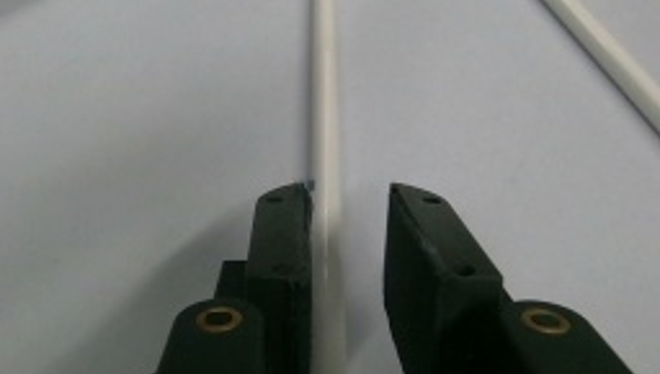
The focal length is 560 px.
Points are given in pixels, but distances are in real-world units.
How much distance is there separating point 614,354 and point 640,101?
114mm

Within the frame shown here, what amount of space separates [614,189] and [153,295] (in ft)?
0.373

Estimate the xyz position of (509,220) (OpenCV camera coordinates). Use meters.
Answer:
(0.042, 0.008, 0.135)

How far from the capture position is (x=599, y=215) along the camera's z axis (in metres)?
0.140

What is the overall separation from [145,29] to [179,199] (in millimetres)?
48

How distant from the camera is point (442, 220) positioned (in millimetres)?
86

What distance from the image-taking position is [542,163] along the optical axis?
0.143 meters

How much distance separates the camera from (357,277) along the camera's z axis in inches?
4.22

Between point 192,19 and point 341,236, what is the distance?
0.240 feet

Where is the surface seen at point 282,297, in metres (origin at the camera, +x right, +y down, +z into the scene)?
(-0.006, 0.014, 0.072)

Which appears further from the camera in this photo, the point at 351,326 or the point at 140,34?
the point at 140,34

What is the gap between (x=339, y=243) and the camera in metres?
0.110

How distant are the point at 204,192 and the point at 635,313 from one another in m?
0.102

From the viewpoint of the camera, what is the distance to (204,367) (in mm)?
59

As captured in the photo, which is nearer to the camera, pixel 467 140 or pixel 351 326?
pixel 351 326

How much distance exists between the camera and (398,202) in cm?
9.3

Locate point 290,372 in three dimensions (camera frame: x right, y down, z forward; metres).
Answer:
(-0.005, 0.024, 0.072)

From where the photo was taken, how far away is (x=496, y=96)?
0.489 ft

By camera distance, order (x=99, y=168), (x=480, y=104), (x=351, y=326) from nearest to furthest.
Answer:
(x=351, y=326) → (x=99, y=168) → (x=480, y=104)

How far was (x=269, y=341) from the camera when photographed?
0.236 ft

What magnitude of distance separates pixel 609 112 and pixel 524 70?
0.082 feet

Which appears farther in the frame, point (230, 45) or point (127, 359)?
point (230, 45)

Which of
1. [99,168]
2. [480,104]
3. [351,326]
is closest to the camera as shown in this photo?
[351,326]
